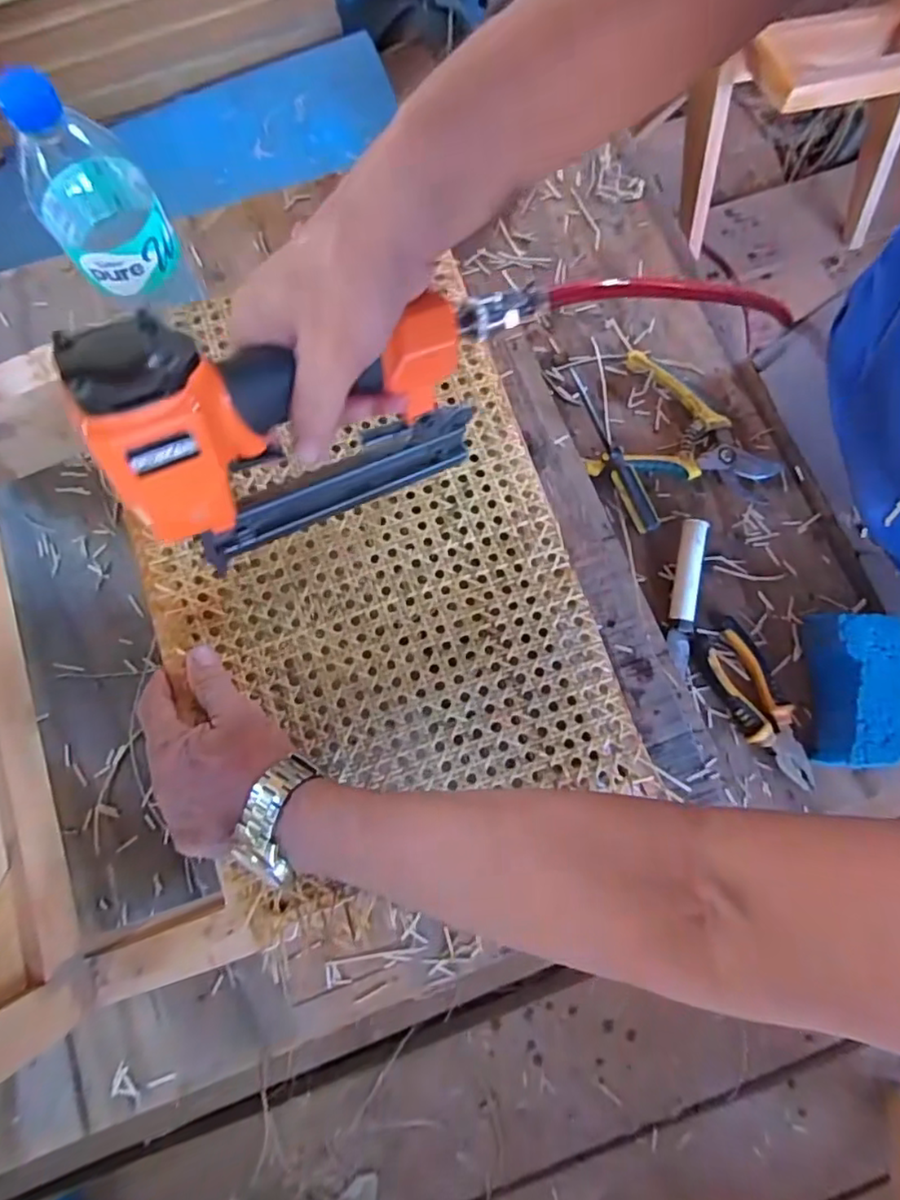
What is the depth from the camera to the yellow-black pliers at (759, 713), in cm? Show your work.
Edges: (697, 626), (812, 790)
Physical span across the line of sight ≈ 17.9 cm
Span in pixels = √((812 - 697)² + (790 - 626)²) = 200 px
Focal length ≈ 600 px
Distance from the camera = focal length × physical span / span in pixels = 600 × 17.9 / 200 = 53.7 cm
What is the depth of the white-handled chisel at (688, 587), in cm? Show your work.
Edges: (698, 518), (677, 667)
Physical span across the line of sight ≈ 13.8 cm
Span in pixels = √((698 - 677)² + (667 - 518)²) = 150 px
Distance from the camera = focal length × physical span / span in pixels = 600 × 13.8 / 150 = 55.2 cm
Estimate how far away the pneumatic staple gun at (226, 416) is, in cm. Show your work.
Edges: (90, 455), (468, 408)
Physical span across the line of sight ≈ 21.3 cm
Span in pixels = √((468 - 90)² + (455 - 408)²) = 381 px
Distance from the camera = focal length × physical span / span in pixels = 600 × 21.3 / 381 = 33.5 cm
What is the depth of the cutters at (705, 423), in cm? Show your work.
Edges: (626, 353), (774, 480)
Physical span across the line of sight ≈ 19.2 cm
Span in pixels = √((774 - 626)² + (480 - 353)²) = 195 px
Distance from the camera = focal length × physical span / span in pixels = 600 × 19.2 / 195 = 59.1 cm
